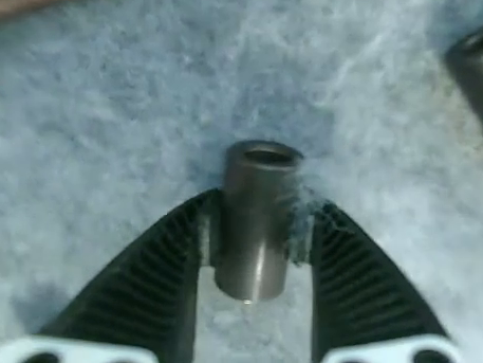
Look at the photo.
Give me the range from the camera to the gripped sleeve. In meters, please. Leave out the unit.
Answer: 0.10
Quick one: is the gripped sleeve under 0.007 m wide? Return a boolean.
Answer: False
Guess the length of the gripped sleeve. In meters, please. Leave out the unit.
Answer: 0.04
